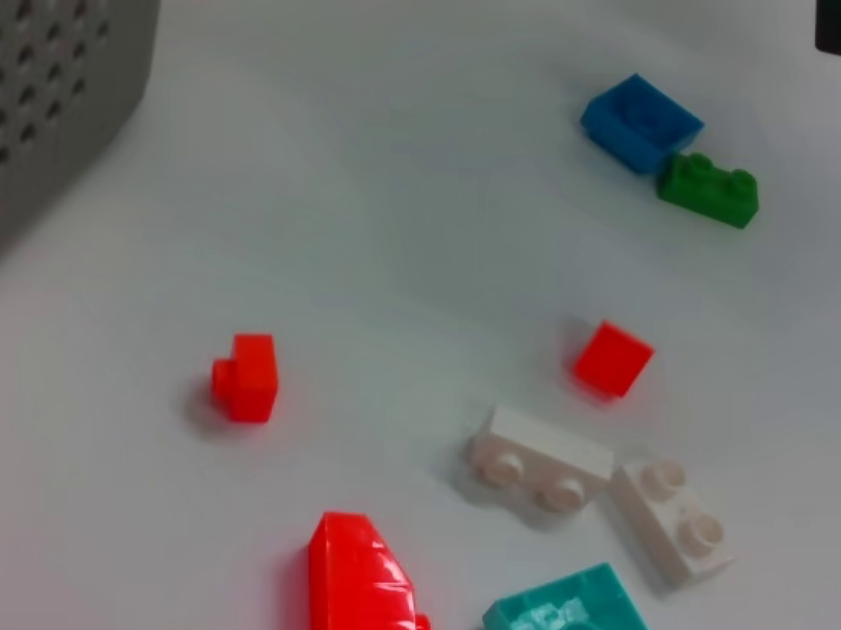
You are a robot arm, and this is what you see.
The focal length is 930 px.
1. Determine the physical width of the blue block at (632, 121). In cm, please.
3.2
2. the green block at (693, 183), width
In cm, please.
1.7
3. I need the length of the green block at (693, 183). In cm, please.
3.2
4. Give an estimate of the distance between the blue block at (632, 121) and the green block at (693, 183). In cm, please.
3.1
